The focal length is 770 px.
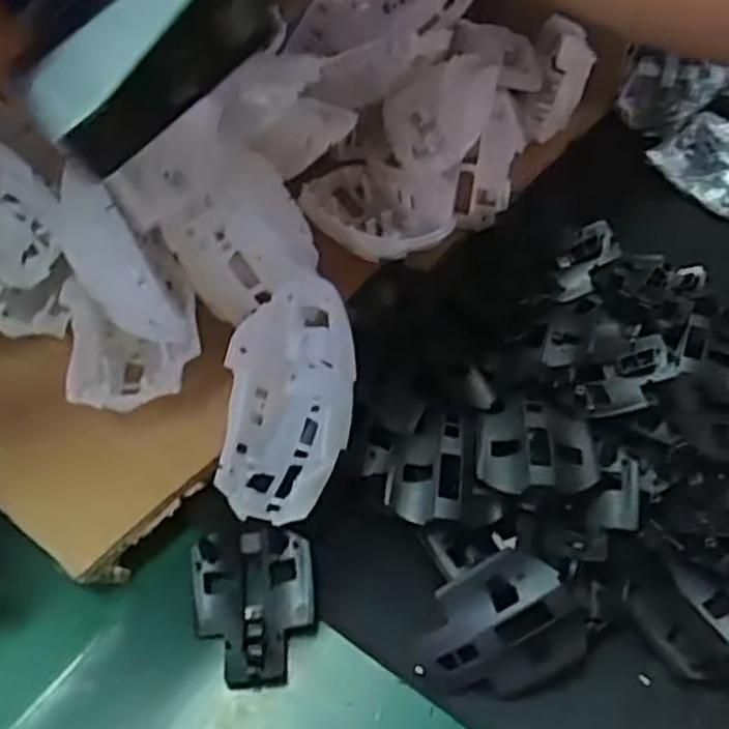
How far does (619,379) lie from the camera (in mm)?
384

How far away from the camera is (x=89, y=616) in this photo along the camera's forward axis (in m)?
0.34

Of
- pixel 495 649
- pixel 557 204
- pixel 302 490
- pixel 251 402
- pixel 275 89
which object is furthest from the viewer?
pixel 557 204

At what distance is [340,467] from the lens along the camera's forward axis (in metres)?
0.36

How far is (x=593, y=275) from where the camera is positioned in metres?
0.43

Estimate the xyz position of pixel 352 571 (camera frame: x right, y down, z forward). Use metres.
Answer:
(-0.005, 0.093, 0.346)

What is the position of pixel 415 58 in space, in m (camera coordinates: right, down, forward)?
(0.033, -0.199, 0.500)

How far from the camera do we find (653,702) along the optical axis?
1.019 ft

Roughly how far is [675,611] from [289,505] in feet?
0.57

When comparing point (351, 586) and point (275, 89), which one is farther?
point (275, 89)

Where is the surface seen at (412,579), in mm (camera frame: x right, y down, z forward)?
(21, 96, 342)

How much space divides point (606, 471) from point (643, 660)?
80mm

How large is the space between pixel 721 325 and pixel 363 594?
0.26 meters

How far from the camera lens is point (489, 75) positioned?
1.629 ft

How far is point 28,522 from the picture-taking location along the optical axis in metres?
0.36

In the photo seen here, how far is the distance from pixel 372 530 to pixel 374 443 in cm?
4.0

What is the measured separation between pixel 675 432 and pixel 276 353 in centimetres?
19.9

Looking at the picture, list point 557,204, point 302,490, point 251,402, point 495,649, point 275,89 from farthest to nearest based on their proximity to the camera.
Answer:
point 557,204 → point 275,89 → point 251,402 → point 302,490 → point 495,649

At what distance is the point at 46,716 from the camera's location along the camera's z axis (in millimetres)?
311

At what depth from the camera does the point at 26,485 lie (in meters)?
0.37

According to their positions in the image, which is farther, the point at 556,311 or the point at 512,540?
the point at 556,311

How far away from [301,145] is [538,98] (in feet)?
0.63

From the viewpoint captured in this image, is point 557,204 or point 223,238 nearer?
point 223,238
